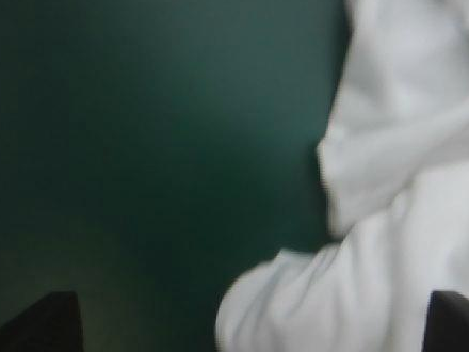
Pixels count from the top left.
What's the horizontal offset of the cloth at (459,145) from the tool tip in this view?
right 9.7 cm
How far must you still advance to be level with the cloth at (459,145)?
13.9 cm
